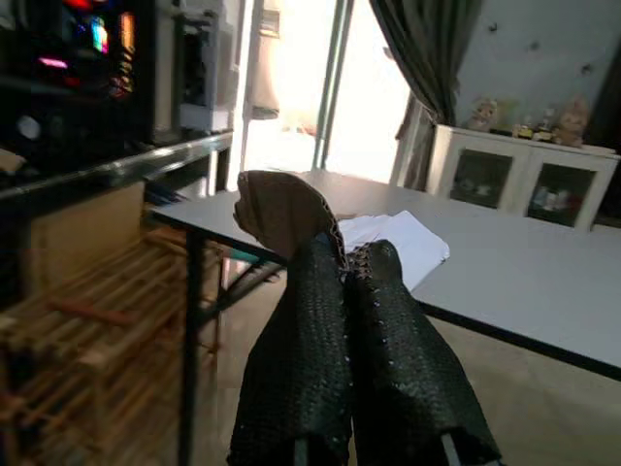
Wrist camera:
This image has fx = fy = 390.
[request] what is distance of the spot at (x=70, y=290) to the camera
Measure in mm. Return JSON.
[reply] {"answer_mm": 840}
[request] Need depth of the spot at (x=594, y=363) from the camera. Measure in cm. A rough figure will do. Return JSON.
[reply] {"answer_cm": 44}
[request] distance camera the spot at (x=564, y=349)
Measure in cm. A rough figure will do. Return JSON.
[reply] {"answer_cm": 45}
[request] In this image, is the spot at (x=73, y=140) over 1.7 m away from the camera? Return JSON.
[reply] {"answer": false}
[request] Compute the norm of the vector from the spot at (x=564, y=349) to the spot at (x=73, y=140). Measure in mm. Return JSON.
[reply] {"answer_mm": 1078}
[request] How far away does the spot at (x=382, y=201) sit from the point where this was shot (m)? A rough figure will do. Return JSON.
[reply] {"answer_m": 0.96}
